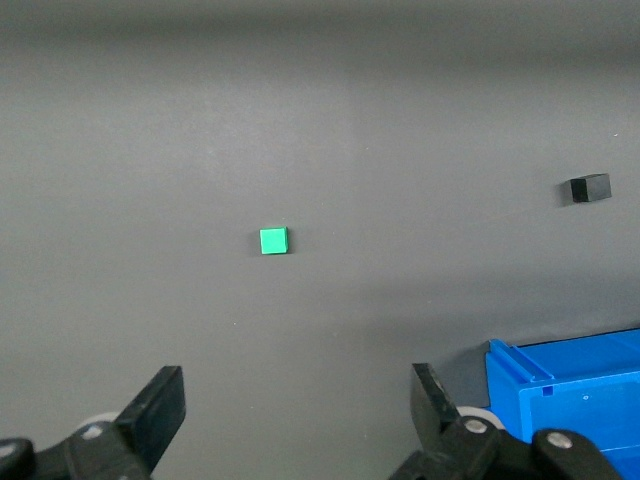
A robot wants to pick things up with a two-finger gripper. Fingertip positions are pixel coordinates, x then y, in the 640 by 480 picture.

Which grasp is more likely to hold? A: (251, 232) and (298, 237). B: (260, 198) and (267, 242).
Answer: A

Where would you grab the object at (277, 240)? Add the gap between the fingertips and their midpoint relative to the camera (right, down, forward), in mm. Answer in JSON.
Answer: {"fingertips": [[255, 243], [294, 239]], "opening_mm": 59, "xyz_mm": [-74, -4, 596]}

